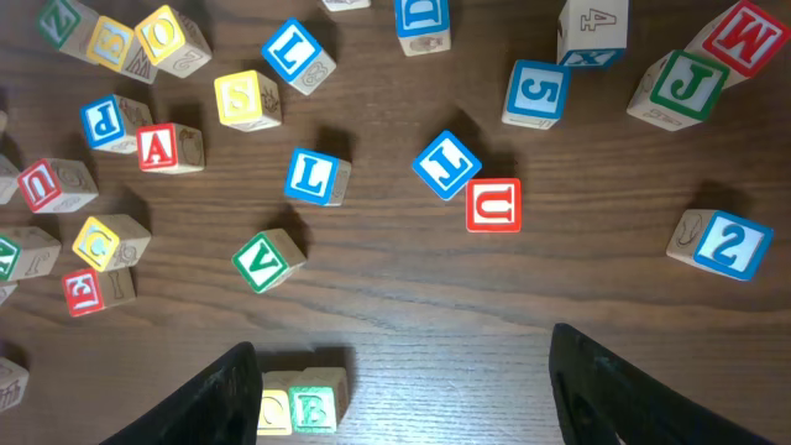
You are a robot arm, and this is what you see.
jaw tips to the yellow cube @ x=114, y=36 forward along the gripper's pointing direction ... 0.22 metres
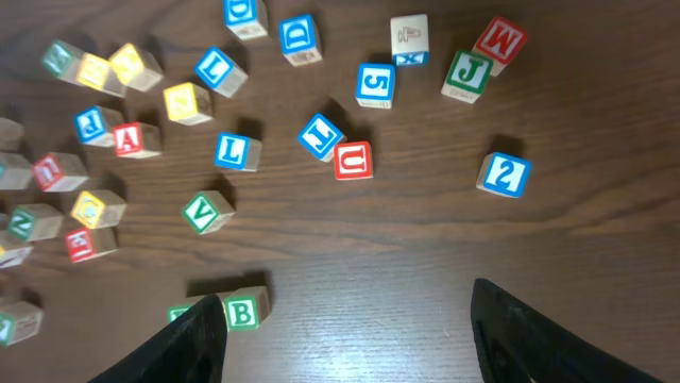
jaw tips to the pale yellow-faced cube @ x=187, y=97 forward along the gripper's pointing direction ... 0.25 metres
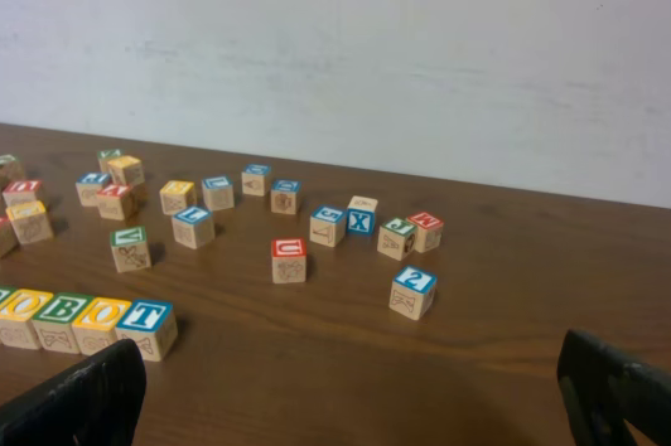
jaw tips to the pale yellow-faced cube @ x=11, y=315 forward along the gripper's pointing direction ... 0.16 metres
